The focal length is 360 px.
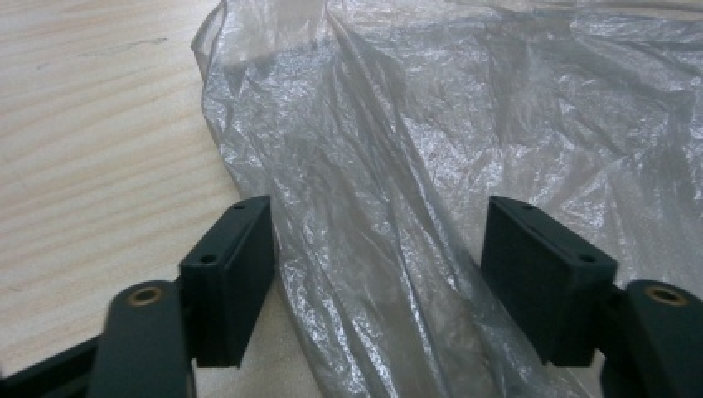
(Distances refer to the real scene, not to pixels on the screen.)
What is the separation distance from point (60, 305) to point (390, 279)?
0.094 m

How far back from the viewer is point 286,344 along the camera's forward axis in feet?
0.320

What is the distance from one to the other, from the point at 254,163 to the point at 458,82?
8.3cm

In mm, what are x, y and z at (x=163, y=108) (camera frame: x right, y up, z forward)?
(-72, 35, 138)

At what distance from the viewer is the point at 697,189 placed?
105 millimetres

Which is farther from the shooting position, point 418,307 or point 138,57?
point 138,57

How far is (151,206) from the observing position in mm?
117

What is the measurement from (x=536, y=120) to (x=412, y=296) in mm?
76

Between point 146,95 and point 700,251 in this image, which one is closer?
point 700,251

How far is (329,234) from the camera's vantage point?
0.112 m

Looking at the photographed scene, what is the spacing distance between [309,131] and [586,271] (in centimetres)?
8.5

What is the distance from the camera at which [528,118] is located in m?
0.125

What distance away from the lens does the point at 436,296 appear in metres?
0.101

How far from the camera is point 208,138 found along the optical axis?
131mm

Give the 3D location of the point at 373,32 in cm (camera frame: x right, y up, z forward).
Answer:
(1.0, 7.3, 15.6)

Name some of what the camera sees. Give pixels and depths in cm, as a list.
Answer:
- bag (398, 150): 11.3 cm

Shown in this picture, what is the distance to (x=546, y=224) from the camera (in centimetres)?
7.9

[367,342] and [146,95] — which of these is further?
[146,95]
